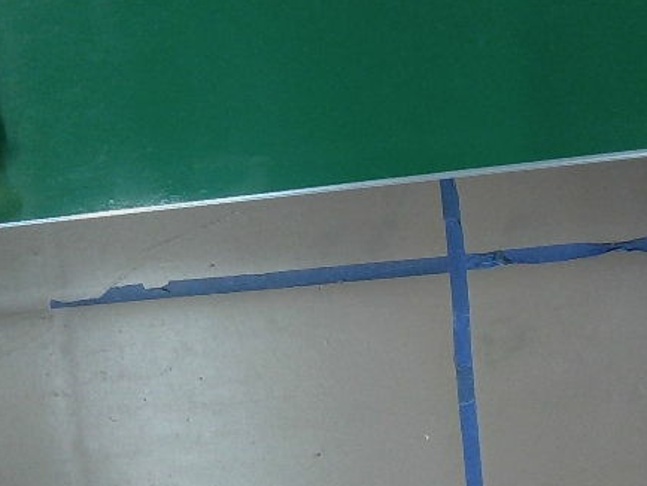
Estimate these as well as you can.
camera-to-spot at pixel <348, 93> distance: 339 millimetres
further back: the spot at pixel <43, 90> or the spot at pixel <248, 207>: The spot at pixel <248, 207>
the spot at pixel <386, 373> camera depth: 411 millimetres
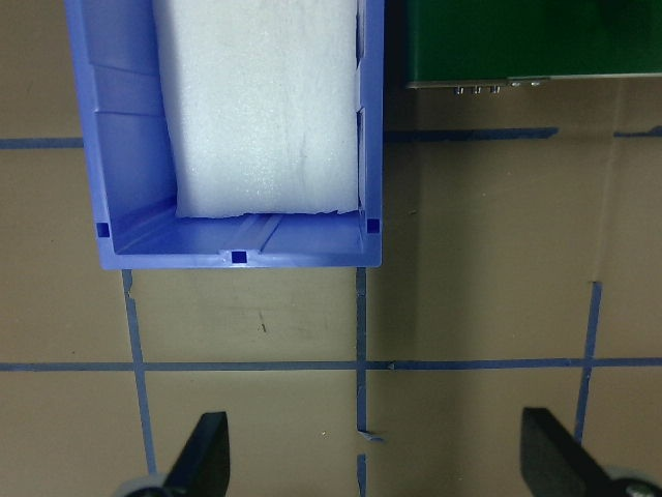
camera-to-spot at pixel <574, 471> distance: 106 millimetres
further back: the spot at pixel <488, 273> or the spot at pixel <265, 72>: The spot at pixel <488, 273>
the spot at pixel <269, 40> camera depth: 410 millimetres
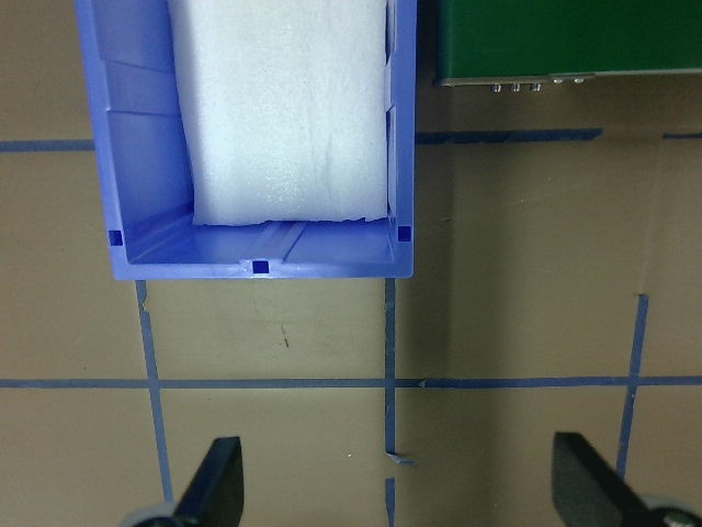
camera-to-spot at pixel <340, 472> distance: 561 millimetres
the spot at pixel <292, 232> camera depth: 421 millimetres
